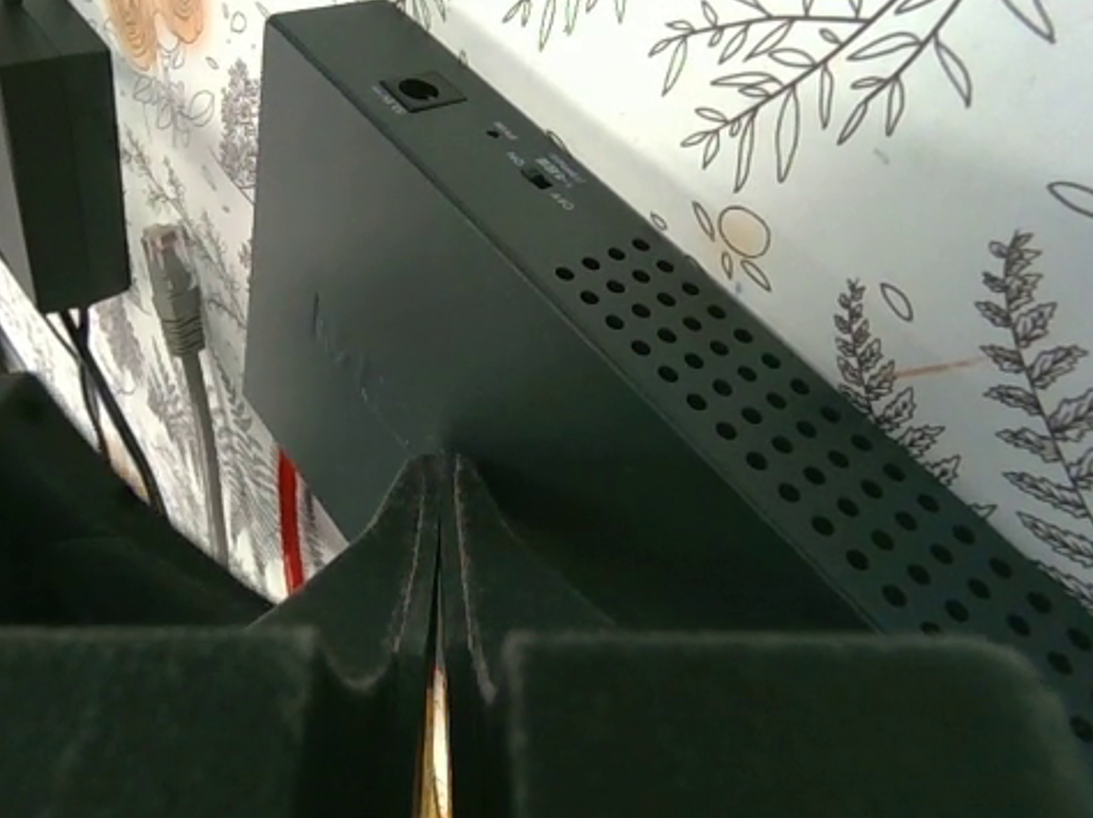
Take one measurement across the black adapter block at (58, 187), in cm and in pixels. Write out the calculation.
True size ≈ 11.0 cm
Endpoints: (21, 3), (83, 306)
Size in the image = √((83 − 21)² + (306 − 3)²) = 309 px
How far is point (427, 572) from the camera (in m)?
0.095
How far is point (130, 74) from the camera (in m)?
0.284
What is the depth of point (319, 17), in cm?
15.3
